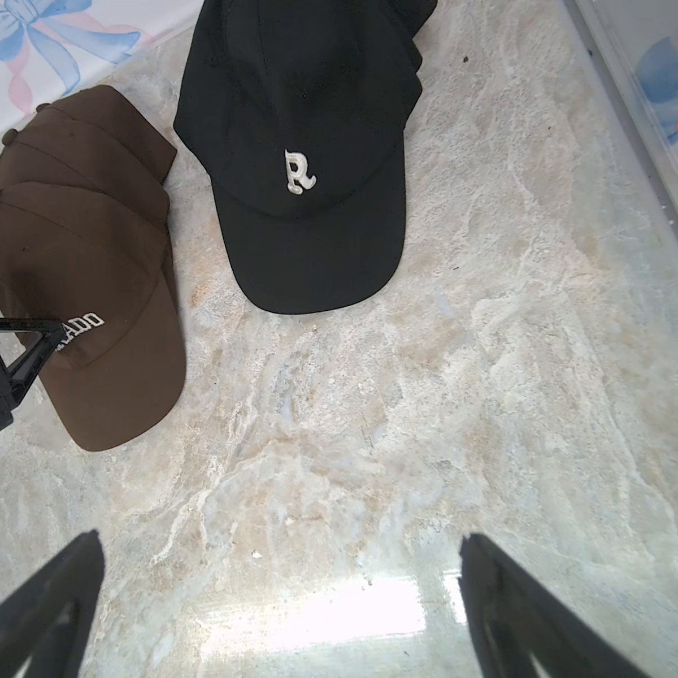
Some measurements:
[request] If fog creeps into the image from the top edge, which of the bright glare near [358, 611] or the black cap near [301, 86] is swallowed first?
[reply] the black cap
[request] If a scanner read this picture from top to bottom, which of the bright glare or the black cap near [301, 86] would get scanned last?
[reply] the bright glare
